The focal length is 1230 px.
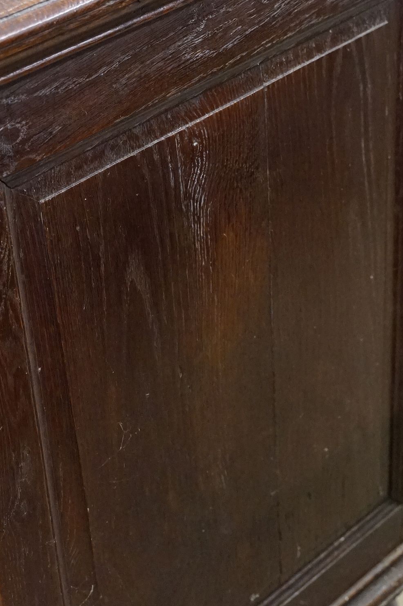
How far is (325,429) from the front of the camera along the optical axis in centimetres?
112

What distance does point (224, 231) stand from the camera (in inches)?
36.6

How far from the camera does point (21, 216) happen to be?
77 cm

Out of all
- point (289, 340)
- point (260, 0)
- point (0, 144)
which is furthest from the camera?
point (289, 340)

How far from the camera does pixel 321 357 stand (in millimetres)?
1076

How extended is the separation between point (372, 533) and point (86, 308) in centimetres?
50

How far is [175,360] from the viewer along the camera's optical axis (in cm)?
94

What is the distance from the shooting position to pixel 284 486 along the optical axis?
43.4 inches

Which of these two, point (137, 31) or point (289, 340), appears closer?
point (137, 31)

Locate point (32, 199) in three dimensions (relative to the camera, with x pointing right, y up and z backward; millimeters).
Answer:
(-107, 66, -777)

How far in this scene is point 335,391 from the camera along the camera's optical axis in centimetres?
111

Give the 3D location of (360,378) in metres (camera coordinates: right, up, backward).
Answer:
(0.15, -0.07, -1.13)

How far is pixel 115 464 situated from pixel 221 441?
0.40 feet

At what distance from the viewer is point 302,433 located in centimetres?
110

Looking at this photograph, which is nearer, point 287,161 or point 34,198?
point 34,198

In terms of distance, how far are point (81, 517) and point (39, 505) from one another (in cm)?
5

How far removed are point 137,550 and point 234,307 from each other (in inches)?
8.3

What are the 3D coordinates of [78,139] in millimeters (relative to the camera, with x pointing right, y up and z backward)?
(-79, 104, -784)

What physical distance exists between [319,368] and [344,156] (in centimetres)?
19

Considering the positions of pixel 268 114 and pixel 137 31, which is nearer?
pixel 137 31

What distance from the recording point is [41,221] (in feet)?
2.59

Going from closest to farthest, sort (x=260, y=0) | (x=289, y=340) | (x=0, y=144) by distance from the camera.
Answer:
(x=0, y=144)
(x=260, y=0)
(x=289, y=340)

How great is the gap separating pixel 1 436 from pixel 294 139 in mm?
332
